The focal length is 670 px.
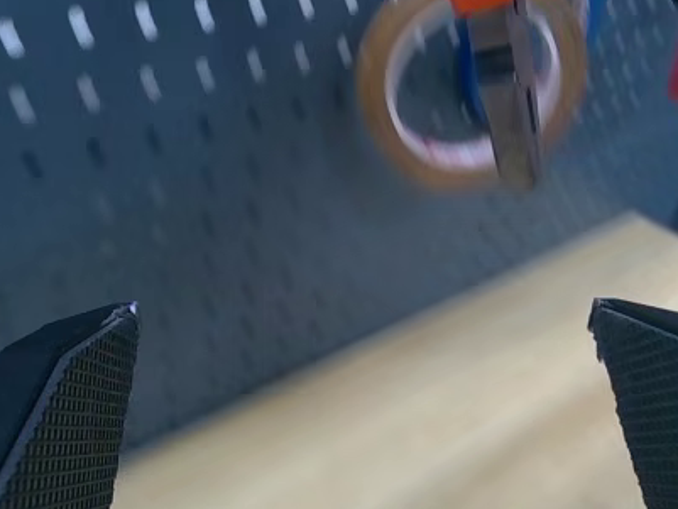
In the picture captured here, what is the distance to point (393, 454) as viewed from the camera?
362 mm

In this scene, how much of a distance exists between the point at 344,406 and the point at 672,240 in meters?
0.33

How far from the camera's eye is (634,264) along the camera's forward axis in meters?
0.53

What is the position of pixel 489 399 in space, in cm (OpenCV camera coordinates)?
(9.0, 8.7, 40.1)

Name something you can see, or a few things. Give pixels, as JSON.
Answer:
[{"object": "tan tape", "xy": [469, 80]}]

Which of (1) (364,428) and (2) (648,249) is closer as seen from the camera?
(1) (364,428)

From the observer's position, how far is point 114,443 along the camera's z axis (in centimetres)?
9.0

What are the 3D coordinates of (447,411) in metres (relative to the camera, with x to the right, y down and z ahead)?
(0.063, 0.092, 0.389)

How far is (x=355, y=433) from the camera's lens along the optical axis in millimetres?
370

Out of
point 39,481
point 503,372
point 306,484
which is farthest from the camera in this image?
point 503,372

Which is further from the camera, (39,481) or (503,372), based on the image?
(503,372)

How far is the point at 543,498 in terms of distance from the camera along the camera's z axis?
0.35 m

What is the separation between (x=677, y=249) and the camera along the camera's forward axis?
54.6cm

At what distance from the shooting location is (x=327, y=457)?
1.169 ft

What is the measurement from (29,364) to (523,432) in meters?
0.35

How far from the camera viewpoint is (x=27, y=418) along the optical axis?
66mm

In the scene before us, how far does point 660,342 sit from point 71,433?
0.07 m

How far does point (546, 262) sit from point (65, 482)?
466 mm
